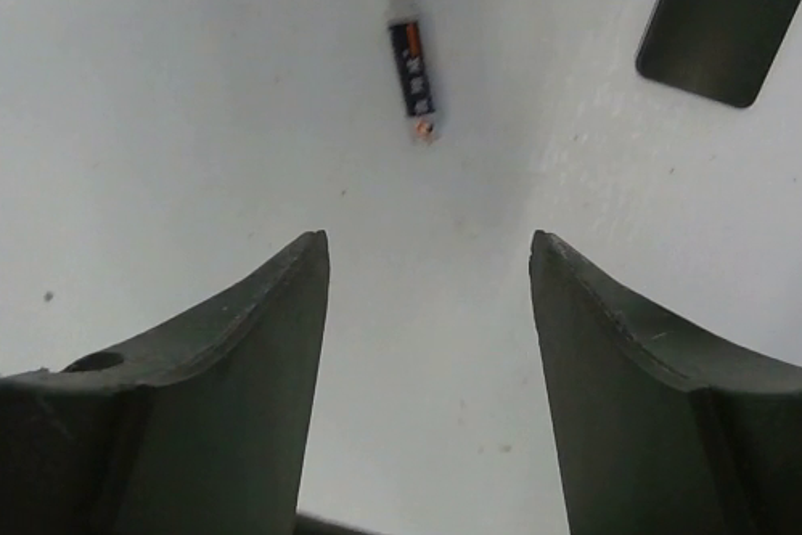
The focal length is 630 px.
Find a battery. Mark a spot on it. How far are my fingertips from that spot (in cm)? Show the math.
Where the fingertips would meet: at (427, 247), depth ~ 14.9 cm
Battery: at (405, 34), depth ~ 19.0 cm
Forward = object depth - fingertip depth = 19.0 - 14.9 = 4.1 cm
Right of the fingertips ~ -0.7 cm
Down from the fingertips ~ -6.0 cm
Straight-line distance = sqrt(forward**2 + right**2 + down**2) = sqrt(4.1**2 + (-0.7)**2 + (-6.0)**2) = 7.3 cm
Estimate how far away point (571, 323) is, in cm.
10.8
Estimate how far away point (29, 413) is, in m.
0.044
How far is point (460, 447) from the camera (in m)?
0.239
